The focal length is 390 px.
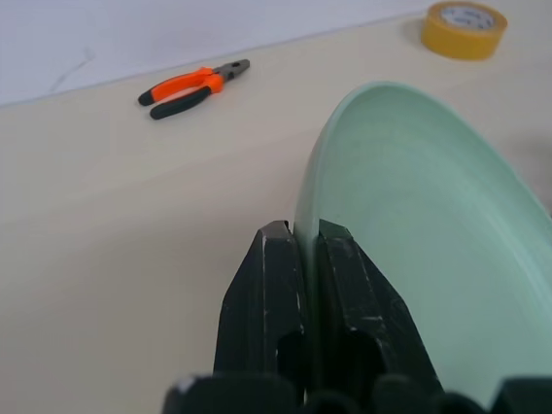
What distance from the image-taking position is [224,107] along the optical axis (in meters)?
0.432

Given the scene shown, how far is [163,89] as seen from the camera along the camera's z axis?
1.373 ft

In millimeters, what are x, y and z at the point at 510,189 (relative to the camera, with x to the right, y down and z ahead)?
(130, -9, 214)

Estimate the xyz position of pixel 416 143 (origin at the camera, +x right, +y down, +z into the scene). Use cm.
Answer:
(6.8, -3.1, 18.7)

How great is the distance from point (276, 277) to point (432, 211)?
139 millimetres

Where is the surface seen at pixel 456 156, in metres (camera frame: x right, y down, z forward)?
(0.095, -0.027, 0.203)

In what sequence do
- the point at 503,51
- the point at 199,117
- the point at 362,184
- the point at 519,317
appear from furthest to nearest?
the point at 503,51
the point at 199,117
the point at 519,317
the point at 362,184

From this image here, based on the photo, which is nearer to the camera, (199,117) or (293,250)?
(293,250)

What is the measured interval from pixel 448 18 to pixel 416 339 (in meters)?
0.569

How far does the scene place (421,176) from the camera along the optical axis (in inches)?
7.37

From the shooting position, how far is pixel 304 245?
0.087 m

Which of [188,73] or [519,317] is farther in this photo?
[188,73]

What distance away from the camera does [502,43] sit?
54.2cm

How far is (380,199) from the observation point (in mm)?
162

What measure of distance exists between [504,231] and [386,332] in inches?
7.04

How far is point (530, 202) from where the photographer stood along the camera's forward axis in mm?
214

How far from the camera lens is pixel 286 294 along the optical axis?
0.225 feet

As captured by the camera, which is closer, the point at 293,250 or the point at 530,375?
the point at 293,250

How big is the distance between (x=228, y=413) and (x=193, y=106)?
40.9cm

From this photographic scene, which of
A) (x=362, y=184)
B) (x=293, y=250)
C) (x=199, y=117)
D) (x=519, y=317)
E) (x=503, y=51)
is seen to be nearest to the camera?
(x=293, y=250)

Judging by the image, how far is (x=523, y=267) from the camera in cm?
20.6

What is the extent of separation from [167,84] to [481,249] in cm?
35.6

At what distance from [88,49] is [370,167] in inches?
16.46
